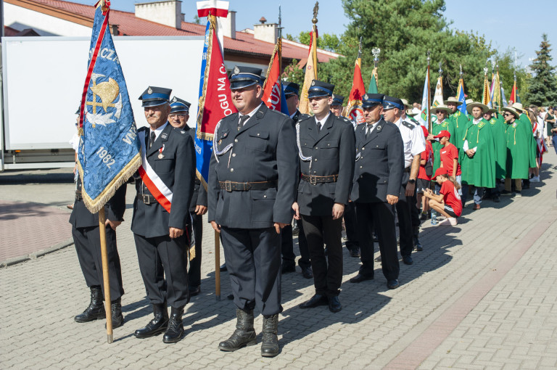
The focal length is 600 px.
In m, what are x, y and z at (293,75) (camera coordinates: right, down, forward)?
(0.47, -3.49, 19.14)

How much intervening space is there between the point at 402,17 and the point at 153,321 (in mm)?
27084

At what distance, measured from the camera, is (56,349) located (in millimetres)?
4805

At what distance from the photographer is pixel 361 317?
555cm

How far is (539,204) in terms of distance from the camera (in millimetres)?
12477

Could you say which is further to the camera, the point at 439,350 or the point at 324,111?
the point at 324,111

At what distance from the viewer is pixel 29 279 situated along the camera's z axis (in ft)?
23.1

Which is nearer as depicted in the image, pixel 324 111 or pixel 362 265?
pixel 324 111

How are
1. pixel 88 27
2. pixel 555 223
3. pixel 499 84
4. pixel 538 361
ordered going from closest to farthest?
pixel 538 361, pixel 555 223, pixel 499 84, pixel 88 27

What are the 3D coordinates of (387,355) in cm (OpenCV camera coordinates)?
(84, 131, 463)

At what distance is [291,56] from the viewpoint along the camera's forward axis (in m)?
35.6

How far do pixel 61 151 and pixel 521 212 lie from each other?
1163 centimetres

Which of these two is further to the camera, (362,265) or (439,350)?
(362,265)

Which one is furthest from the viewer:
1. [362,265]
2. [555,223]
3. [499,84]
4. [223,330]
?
[499,84]

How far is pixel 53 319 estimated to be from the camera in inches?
219

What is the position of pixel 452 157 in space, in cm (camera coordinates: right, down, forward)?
(309, -48, 1069)

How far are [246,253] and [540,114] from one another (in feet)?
73.5

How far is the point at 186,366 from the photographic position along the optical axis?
444cm

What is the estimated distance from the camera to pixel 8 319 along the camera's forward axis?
18.3ft

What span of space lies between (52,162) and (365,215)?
38.8 ft

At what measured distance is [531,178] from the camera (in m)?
16.7

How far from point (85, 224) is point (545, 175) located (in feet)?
53.1
